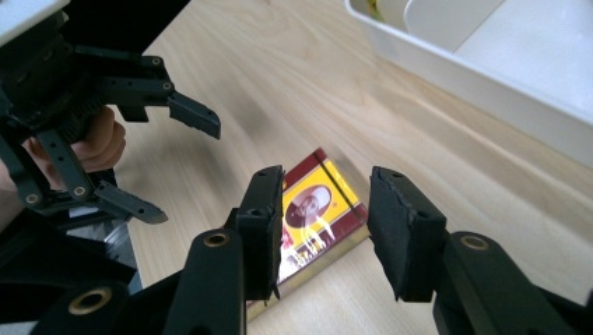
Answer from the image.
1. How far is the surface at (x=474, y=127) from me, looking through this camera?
Roughly 17.7 cm
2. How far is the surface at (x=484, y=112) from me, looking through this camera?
Roughly 17.3 cm
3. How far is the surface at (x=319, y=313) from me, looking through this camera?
Roughly 18.0 cm
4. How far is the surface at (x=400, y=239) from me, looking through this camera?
Roughly 7.7 cm
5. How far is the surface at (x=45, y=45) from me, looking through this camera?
Roughly 17.6 cm
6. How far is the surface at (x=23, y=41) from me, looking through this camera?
Roughly 16.4 cm
